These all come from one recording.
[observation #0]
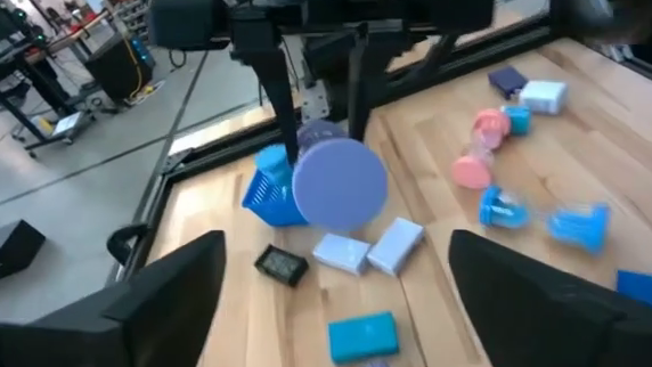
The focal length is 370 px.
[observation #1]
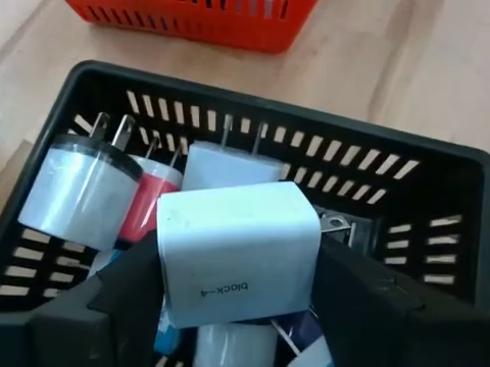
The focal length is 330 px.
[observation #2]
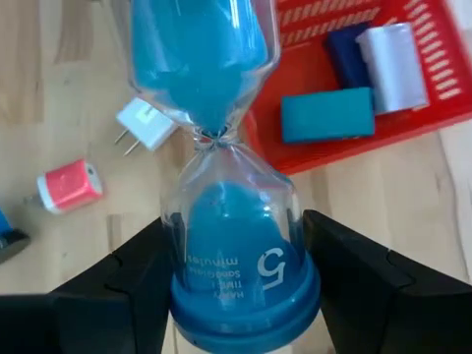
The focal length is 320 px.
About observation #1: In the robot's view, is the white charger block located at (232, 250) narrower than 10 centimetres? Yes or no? yes
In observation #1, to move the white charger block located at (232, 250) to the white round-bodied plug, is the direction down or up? up
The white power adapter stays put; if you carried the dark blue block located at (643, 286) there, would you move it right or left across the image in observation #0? left
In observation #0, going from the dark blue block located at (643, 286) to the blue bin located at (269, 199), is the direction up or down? up
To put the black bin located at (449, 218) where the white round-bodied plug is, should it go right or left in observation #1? left
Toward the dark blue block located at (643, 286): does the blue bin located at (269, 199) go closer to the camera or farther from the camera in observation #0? closer
